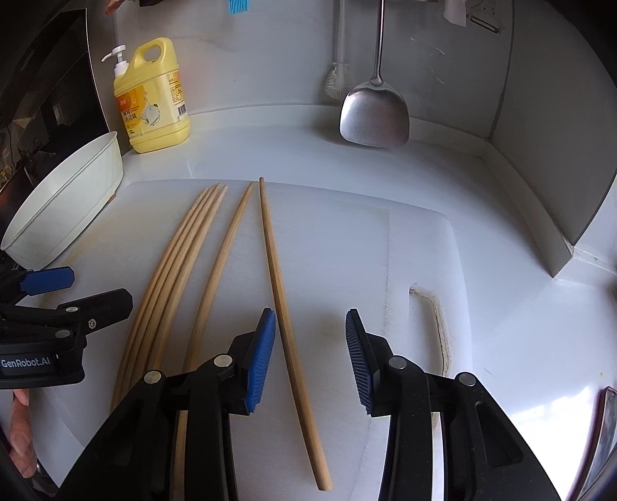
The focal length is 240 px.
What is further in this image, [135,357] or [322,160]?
[322,160]

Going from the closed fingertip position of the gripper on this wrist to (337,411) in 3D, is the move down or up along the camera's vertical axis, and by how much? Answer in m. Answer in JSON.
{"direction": "down", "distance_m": 0.036}

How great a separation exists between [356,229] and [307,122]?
0.274 meters

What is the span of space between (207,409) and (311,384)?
67 millimetres

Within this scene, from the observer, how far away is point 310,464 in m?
0.083

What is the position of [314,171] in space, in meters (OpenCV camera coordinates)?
(0.005, -0.103, 0.251)

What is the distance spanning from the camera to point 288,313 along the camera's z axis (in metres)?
0.134

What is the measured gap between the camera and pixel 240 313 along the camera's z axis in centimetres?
13.4

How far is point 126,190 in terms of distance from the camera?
0.241 metres

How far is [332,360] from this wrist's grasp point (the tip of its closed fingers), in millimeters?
21

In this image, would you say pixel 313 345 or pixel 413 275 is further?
pixel 413 275

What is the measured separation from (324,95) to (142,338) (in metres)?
0.400

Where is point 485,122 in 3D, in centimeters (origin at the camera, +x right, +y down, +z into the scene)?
(30.5, -24.6, 27.3)

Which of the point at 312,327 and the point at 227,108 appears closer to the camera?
the point at 312,327

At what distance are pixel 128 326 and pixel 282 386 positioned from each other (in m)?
0.114

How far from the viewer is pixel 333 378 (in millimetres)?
111

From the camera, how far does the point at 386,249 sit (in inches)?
6.49

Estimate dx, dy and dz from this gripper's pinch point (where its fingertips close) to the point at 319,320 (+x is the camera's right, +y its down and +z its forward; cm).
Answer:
(0.4, -0.4, 0.2)

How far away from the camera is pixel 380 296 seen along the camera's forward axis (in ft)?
0.464

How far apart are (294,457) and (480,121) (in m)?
0.491

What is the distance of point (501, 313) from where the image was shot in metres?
0.137

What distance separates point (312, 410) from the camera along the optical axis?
101 millimetres

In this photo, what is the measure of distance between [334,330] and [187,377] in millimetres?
82

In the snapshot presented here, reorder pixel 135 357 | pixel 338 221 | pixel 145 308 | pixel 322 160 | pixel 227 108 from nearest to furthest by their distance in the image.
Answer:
pixel 135 357, pixel 145 308, pixel 338 221, pixel 322 160, pixel 227 108

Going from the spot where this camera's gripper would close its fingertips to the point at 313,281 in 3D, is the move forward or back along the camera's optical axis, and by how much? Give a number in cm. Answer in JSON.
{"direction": "forward", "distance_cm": 1.9}

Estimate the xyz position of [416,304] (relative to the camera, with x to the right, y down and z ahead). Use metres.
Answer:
(0.067, 0.026, 0.138)

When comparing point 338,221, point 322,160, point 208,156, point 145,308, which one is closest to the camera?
point 145,308
